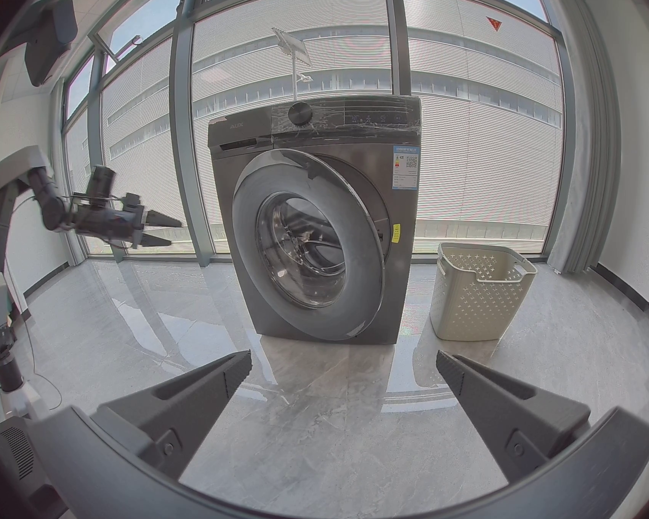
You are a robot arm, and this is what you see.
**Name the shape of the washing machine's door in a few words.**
round

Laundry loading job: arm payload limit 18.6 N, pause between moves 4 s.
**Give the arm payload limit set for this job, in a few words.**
18.6 N

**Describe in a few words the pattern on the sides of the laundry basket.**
rows of small holes

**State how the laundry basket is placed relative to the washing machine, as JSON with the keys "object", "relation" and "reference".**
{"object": "laundry basket", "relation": "next to", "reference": "washing machine"}

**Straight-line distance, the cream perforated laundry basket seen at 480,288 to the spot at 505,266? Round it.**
Straight line: 31 cm.

